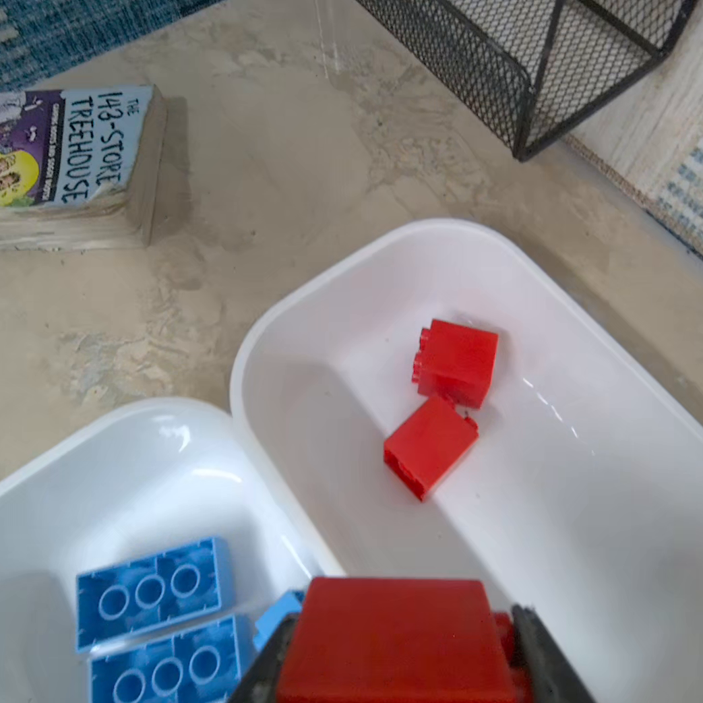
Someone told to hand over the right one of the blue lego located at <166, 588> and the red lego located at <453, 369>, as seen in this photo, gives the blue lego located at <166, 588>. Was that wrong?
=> yes
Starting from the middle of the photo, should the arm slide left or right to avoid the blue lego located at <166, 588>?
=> right
